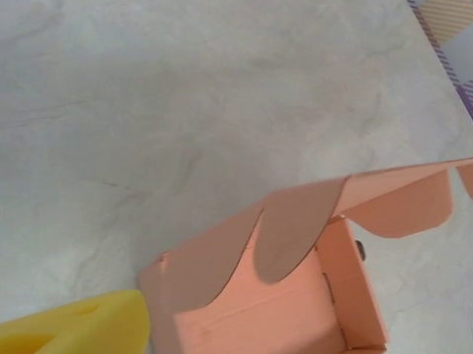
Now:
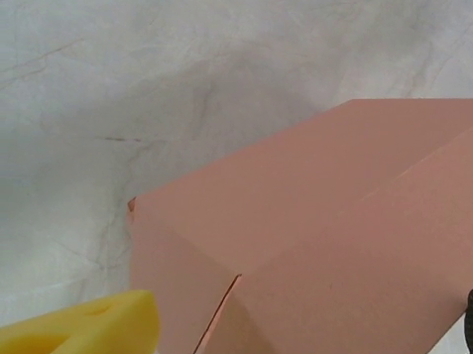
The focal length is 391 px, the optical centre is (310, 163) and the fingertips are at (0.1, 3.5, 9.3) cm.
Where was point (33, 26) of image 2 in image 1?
[60, 80]
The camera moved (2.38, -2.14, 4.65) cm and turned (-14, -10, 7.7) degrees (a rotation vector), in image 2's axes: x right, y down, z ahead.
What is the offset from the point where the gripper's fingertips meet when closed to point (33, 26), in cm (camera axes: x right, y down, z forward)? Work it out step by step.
Match in image 1: (60, 80)
Lens distortion: small
Corrected for the turn = (60, 80) rotated by (14, 10, -7.7) degrees = (119, 16)
Disparity in x = 119 - 33 = 86 px
Pixels from centre = 119 - 310 = -191 px
Depth = (focal length * move right - pixels from centre * move ahead) / disparity = (391 * 2.38 - (-191) * 4.65) / 86 = (930.58 - (-888.15)) / 86 = 1818.73 / 86 = 21.1 cm
Right of the camera ≈ -15.2 cm
Down from the camera ≈ -7.6 cm
Offset = (right, down, depth) - fingertips = (-15.2, -7.6, 21.1) - (0.1, 3.5, 9.3) = (-15.3, -11.1, 11.8) cm
Between the fingers? no
